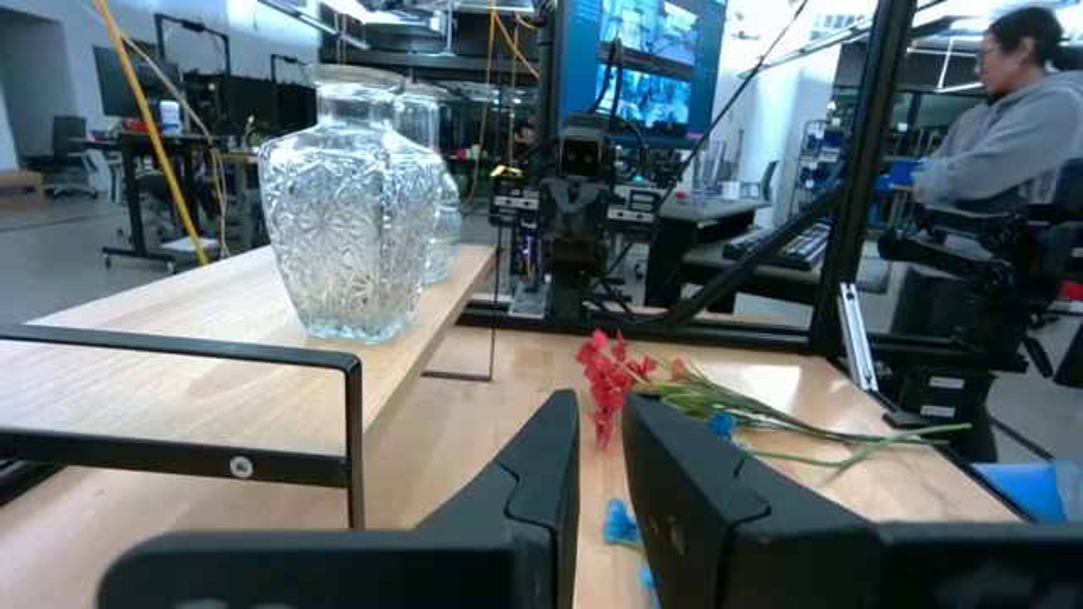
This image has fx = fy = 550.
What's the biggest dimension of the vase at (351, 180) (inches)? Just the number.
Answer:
5.2
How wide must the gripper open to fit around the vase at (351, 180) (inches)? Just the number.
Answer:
3.2
